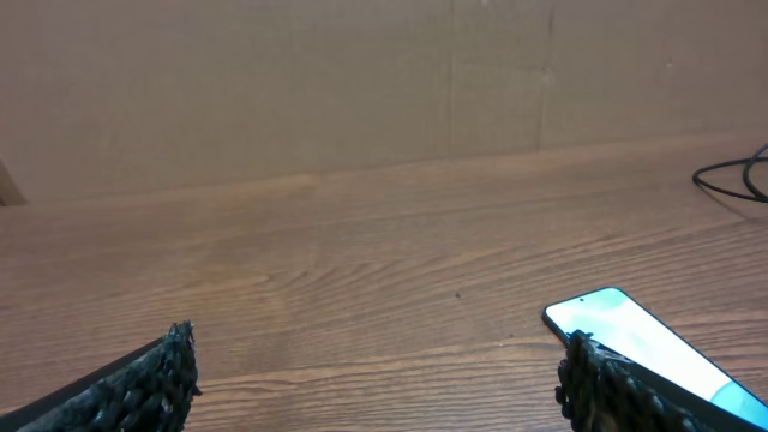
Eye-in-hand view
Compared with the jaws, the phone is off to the right.
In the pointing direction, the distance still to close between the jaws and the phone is 0.173 m.
